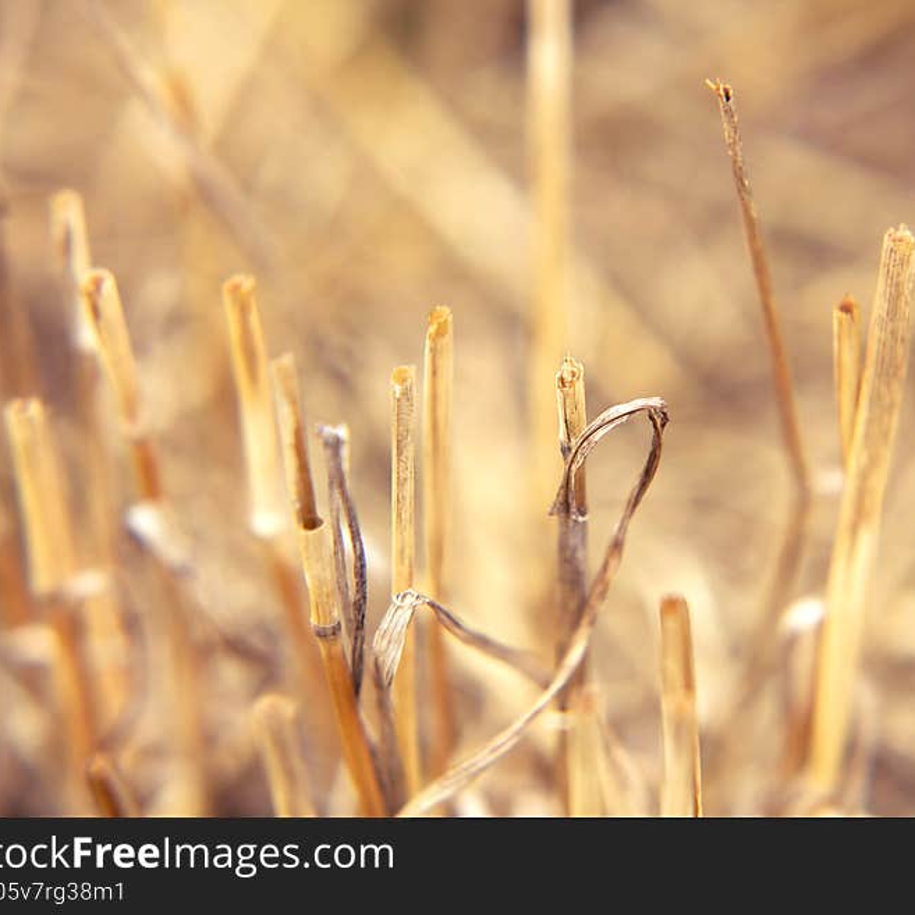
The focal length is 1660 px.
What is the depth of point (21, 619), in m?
0.267
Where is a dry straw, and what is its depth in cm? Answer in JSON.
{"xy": [864, 506], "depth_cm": 21.9}
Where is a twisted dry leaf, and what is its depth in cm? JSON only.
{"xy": [588, 610], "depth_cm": 20.7}
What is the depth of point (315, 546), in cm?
19.6
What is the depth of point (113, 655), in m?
0.266
